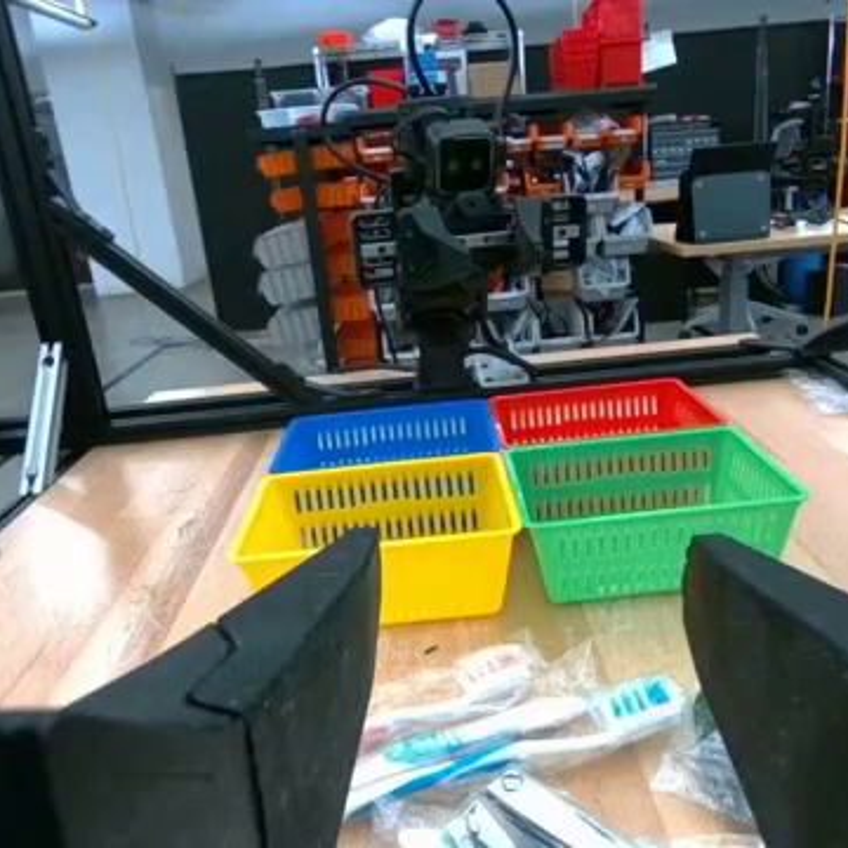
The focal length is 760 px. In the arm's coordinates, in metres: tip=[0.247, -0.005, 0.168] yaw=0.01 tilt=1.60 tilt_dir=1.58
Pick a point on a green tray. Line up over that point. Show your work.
Green tray: at (620, 495)
Spot straight below the gripper: below the image
Error right in the image ≈ 0.086 m
Error up in the image ≈ 0.369 m
Image right, in the arm's axes = (cos(yaw), sin(yaw)) = (cos(0.01), sin(0.01)) = (1.000, 0.010)
Image up, in the arm's axes = (-sin(yaw), cos(yaw)) = (-0.010, 1.000)
Move = error right * image right + error up * image up = 0.086 * (1.000, 0.010) + 0.369 * (-0.010, 1.000) = (0.082, 0.370) m
Goal = tip + move = (0.247, -0.005) + (0.082, 0.370) = (0.329, 0.365) m
Distance to move = sqrt(0.082^2 + 0.370^2) = 0.379 m
Lined up to begin with (within 0.02 m)? 0.379 >= 0.02, so no
